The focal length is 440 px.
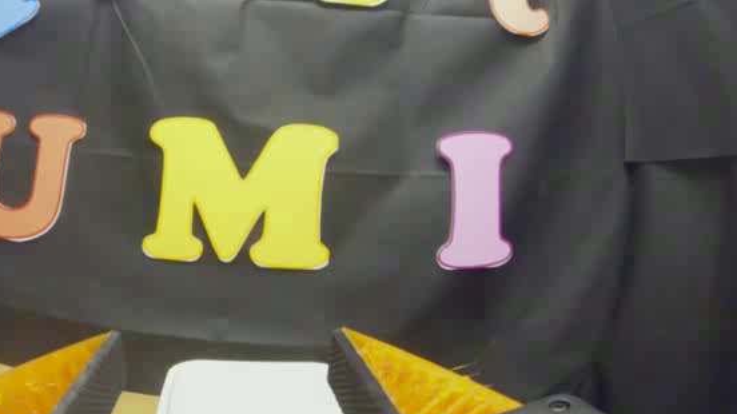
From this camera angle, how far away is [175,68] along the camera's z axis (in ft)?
2.326

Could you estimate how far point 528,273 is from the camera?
0.884 meters

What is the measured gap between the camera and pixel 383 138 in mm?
818

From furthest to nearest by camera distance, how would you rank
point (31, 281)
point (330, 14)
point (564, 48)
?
point (564, 48) → point (330, 14) → point (31, 281)

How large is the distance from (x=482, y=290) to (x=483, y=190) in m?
0.231

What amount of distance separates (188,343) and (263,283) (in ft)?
0.644

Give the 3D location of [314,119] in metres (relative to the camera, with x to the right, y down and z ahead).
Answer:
(-0.098, -0.185, 0.784)

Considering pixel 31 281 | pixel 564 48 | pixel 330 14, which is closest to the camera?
pixel 31 281

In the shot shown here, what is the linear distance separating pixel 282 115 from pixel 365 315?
458mm

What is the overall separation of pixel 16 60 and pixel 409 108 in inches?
32.77

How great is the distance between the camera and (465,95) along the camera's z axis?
0.853 metres

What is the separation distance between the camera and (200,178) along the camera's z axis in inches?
28.43

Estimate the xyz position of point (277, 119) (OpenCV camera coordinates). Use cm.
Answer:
(-16.6, -18.3, 76.4)

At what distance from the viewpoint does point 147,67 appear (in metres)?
0.693

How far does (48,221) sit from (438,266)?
75.5 centimetres

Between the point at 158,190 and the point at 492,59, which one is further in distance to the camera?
the point at 492,59

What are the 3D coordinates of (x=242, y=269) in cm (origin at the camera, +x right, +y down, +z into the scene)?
(-22.2, 13.1, 74.8)

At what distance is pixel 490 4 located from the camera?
859 mm

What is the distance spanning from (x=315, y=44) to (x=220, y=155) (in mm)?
315

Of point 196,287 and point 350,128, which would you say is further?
point 350,128

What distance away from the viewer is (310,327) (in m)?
0.778

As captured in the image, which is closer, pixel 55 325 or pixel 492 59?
pixel 55 325

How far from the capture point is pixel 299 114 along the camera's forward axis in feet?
2.550
